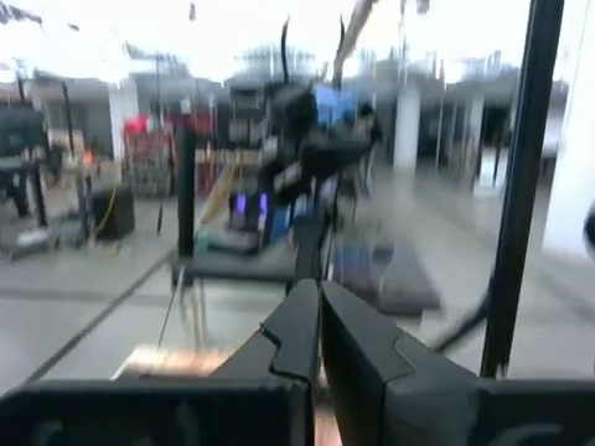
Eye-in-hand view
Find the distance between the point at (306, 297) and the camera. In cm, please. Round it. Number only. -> 9
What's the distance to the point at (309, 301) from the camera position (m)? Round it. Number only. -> 0.09
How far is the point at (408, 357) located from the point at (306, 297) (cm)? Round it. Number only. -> 3
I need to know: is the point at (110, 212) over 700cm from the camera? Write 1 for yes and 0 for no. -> 0
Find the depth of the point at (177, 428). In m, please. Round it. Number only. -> 0.04
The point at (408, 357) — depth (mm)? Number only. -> 65
